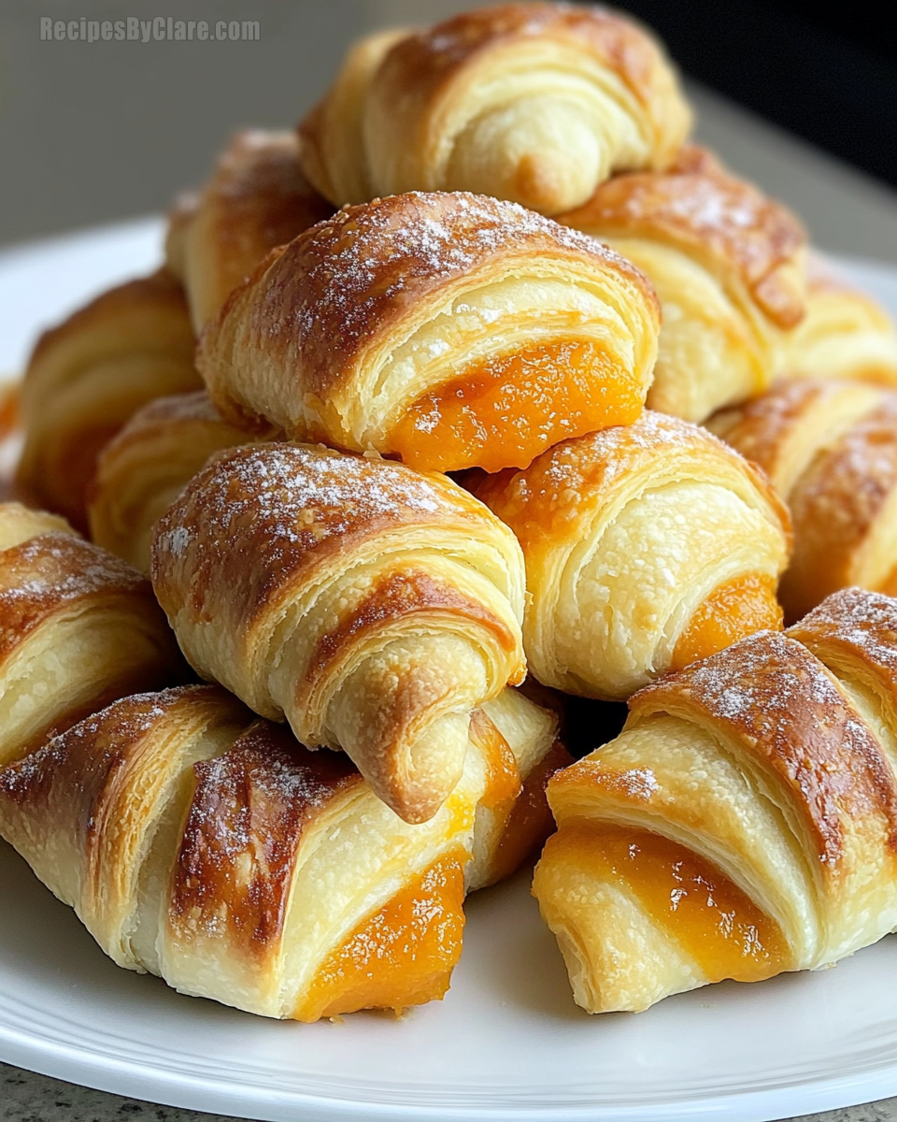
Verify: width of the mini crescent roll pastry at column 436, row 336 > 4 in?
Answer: no
